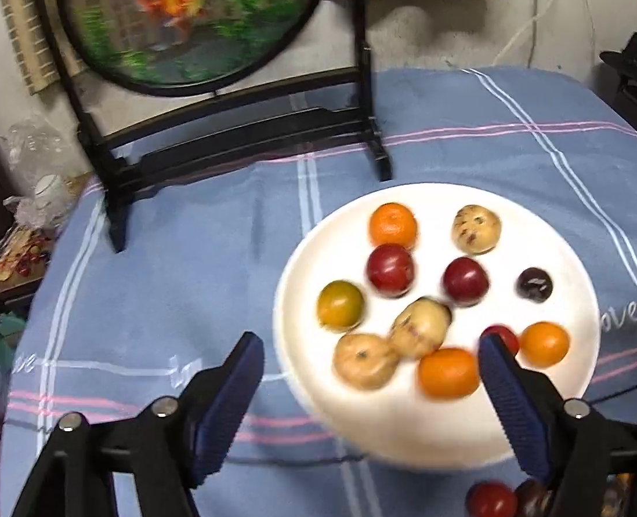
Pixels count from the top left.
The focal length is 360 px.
Input: I'd like the distance from the camera to pixel (321, 17).
Output: 0.84m.
Input: Give me the direct distance from pixel (506, 508) to pixel (531, 65).
Output: 1.25m.
Input: Can you measure pixel (552, 291) to pixel (202, 359)?
Output: 0.30m.
Input: Need to know if pixel (531, 65) is further from the camera than pixel (552, 291).
Output: Yes.
Input: Would you say pixel (506, 508) sits under 0.065m away from the camera?
Output: No.
Input: Where along the depth axis is pixel (576, 419), counting from the camera?
Output: 0.06m.
Input: So how far away from us is pixel (160, 201) in this picture?
Output: 0.43m.
